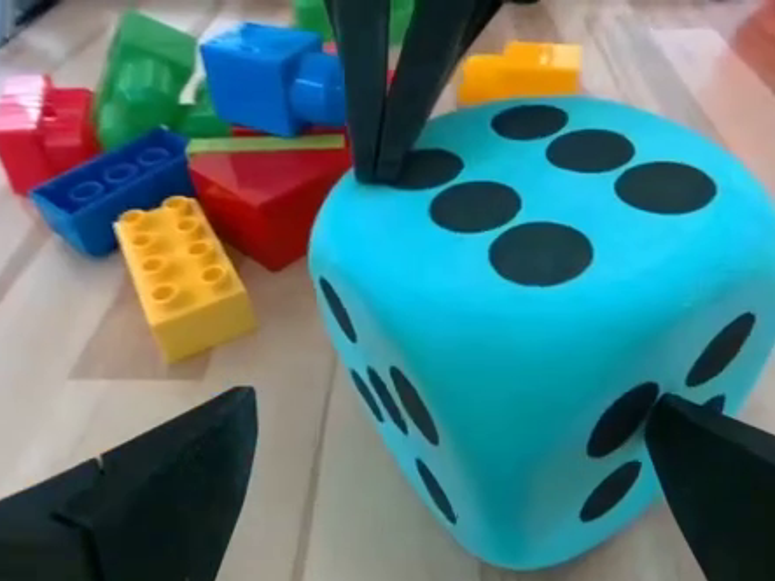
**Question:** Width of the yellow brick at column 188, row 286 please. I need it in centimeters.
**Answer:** 3.1 cm

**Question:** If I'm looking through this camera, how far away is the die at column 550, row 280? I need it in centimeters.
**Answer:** 8.9 cm

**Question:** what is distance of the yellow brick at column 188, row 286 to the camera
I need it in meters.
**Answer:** 0.189 m

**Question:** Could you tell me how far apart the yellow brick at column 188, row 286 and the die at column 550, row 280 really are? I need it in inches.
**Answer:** 5.4 in

